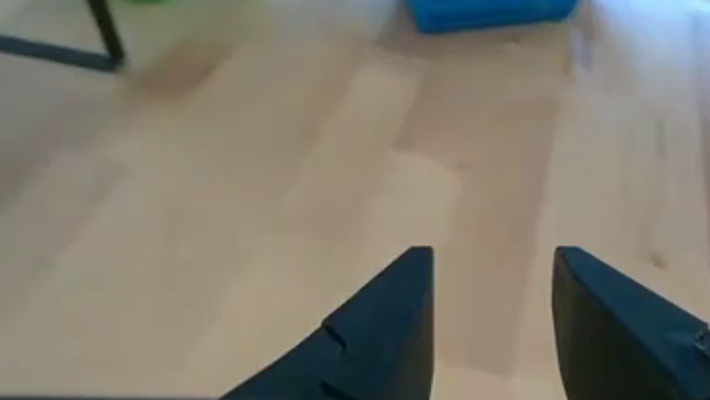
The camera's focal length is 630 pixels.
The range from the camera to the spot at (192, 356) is 29.7 cm.
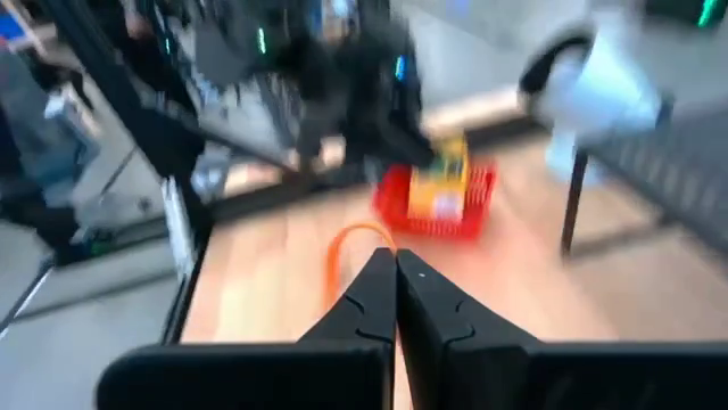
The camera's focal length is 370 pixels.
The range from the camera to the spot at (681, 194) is 26.8 cm.
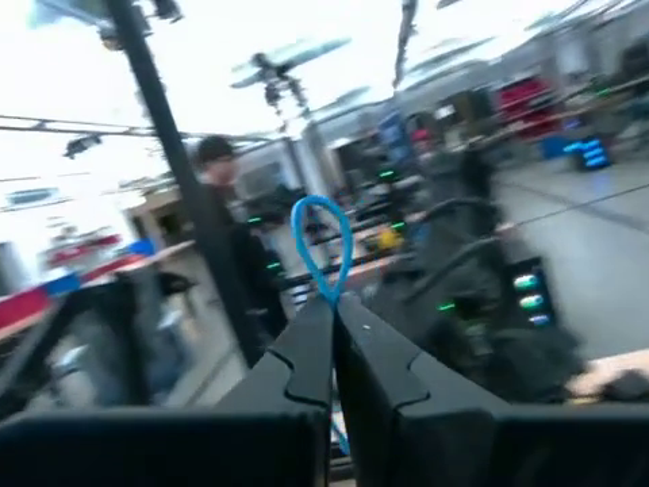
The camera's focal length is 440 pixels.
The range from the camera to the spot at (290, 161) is 460.4 cm.
